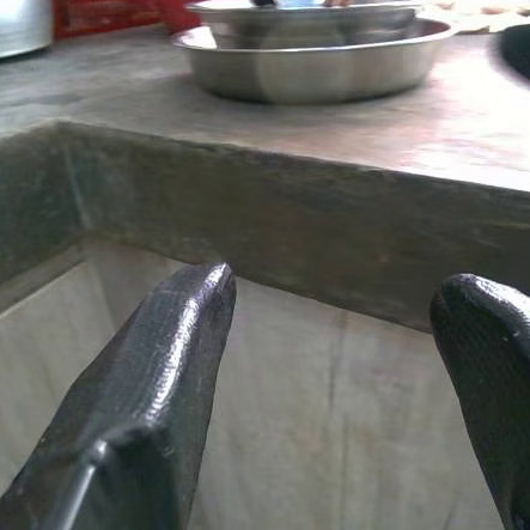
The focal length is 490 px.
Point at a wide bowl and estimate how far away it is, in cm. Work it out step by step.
Location: (376, 18)
Endpoints: (205, 25), (415, 17)
Size in the image = √((415 − 205)² + (25 − 17)²) = 210 px
Physical size ≈ 12.9 cm
Distance = focal length × physical size / size in the image = 490 × 12.9 / 210 = 30.1 cm
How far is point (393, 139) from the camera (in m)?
0.229
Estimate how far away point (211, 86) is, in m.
0.305
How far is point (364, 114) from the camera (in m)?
0.269
